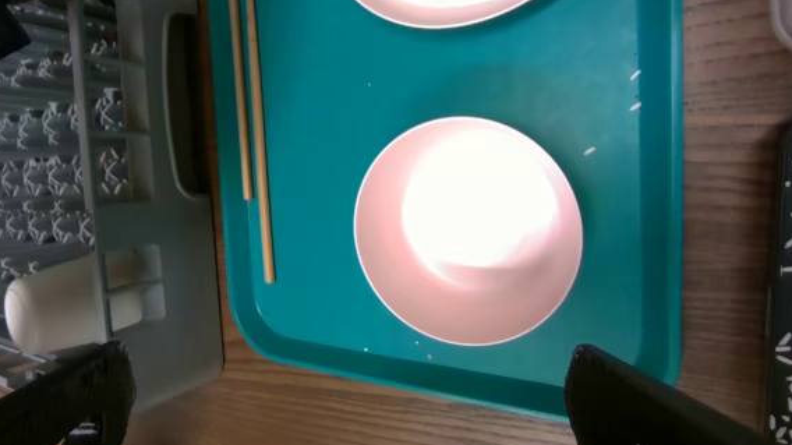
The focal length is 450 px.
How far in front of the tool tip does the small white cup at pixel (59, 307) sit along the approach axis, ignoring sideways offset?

190 mm

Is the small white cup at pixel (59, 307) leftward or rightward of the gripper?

Left

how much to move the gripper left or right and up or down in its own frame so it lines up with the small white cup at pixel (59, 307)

Left by 210 mm, then down by 133 mm

